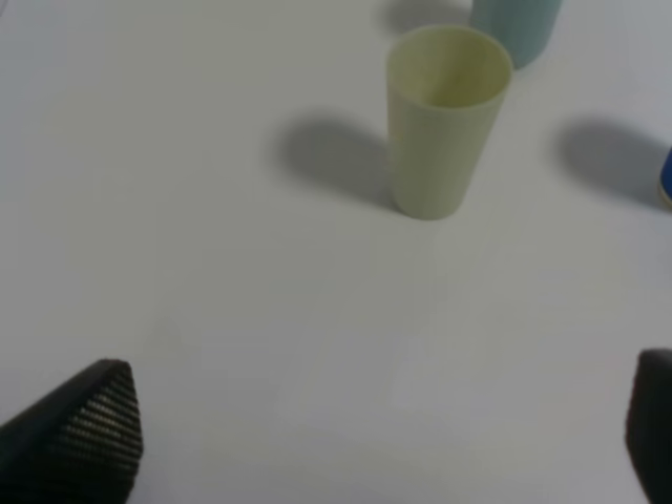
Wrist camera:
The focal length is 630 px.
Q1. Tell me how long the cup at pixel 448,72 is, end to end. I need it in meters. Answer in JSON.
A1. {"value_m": 0.104}

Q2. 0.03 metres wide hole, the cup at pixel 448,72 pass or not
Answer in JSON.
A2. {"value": false}

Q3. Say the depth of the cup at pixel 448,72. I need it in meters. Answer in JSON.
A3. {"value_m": 0.329}

